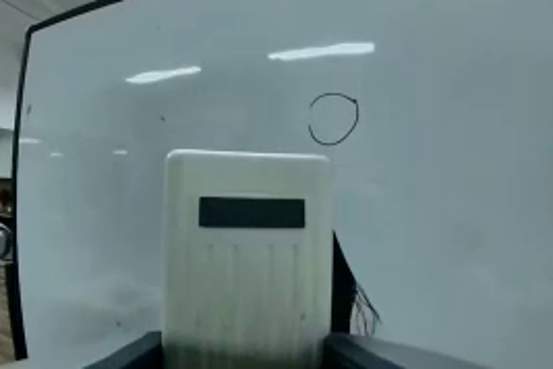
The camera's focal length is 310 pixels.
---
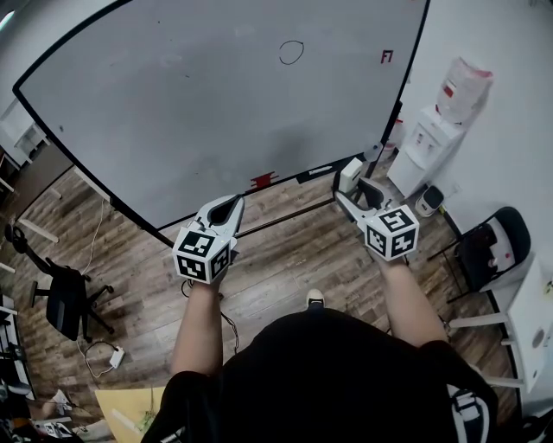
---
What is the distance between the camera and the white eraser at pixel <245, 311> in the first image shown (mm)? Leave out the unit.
91

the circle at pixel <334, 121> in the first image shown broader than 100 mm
no

